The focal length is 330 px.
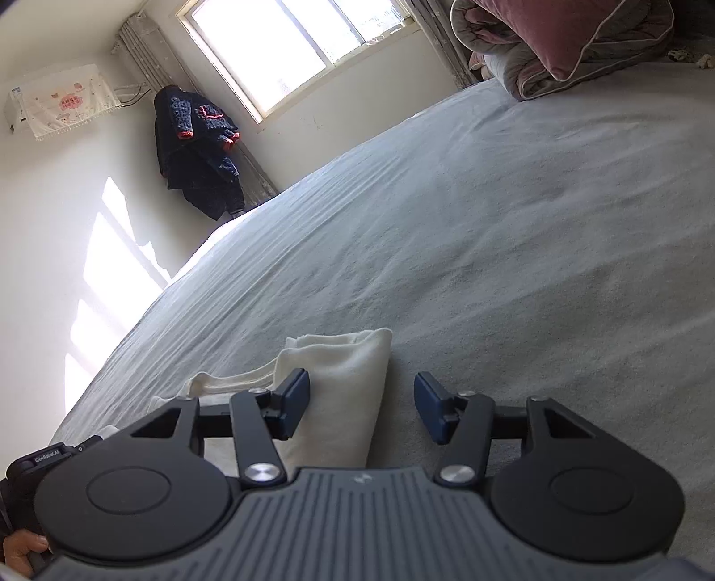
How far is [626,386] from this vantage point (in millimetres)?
98

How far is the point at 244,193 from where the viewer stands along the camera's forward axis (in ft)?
7.869

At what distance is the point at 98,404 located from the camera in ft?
2.066

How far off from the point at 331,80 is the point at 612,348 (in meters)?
2.409

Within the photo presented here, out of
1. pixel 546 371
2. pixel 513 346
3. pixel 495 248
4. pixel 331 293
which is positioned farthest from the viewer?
pixel 331 293

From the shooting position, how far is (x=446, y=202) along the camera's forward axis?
1.076 ft

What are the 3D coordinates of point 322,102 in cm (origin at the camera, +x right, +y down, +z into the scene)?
(-26.8, -137.3, 206.4)

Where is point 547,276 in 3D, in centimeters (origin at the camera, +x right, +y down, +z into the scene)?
(10.7, -1.1, 17.0)

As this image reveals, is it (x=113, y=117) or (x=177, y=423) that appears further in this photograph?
(x=113, y=117)

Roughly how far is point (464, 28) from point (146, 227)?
2235 millimetres

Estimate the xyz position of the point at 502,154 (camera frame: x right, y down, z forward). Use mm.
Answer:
(166, -167, 341)

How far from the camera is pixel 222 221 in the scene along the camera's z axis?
2352 mm

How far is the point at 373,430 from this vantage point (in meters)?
0.139

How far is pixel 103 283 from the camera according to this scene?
5.148ft

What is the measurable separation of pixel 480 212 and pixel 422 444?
209 millimetres

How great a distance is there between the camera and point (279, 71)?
2.045m

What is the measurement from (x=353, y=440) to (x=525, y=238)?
173 mm

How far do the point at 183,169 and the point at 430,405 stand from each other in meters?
2.522

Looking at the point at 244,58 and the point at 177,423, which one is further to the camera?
the point at 244,58

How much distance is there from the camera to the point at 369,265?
0.322 m

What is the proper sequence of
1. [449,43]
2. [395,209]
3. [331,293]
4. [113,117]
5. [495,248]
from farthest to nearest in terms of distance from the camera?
1. [113,117]
2. [449,43]
3. [395,209]
4. [331,293]
5. [495,248]

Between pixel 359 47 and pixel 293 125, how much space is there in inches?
30.08

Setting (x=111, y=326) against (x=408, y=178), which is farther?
(x=111, y=326)
